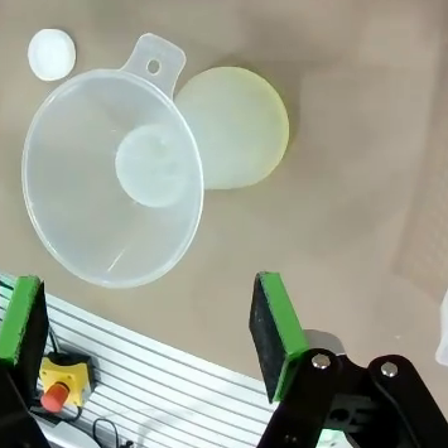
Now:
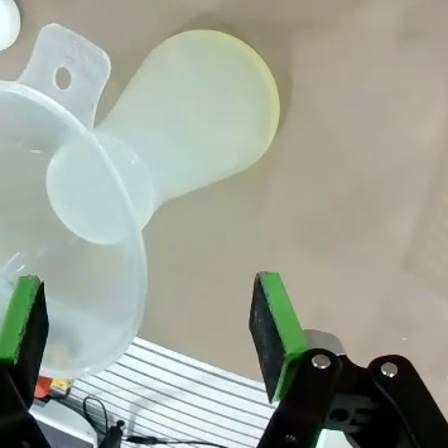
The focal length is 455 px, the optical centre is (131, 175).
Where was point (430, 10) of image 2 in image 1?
[410, 51]
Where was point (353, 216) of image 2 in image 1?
[350, 223]
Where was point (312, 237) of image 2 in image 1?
[315, 243]
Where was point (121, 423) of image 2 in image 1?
[130, 443]
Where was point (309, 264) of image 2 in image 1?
[313, 267]
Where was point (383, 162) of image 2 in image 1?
[373, 176]
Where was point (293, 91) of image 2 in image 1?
[300, 118]
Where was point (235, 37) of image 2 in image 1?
[254, 74]
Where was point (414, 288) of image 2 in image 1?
[404, 288]
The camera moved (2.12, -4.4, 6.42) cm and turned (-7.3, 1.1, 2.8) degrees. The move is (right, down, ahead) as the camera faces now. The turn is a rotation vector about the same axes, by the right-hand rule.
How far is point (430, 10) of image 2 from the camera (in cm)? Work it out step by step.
In image 1: (410, 51)
Lens distortion: too large to triangulate
Estimated depth ≈ 23.2 cm
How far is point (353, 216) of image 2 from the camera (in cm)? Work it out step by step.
In image 1: (350, 223)
Lens distortion: too large to triangulate
Estimated depth ≈ 30.5 cm
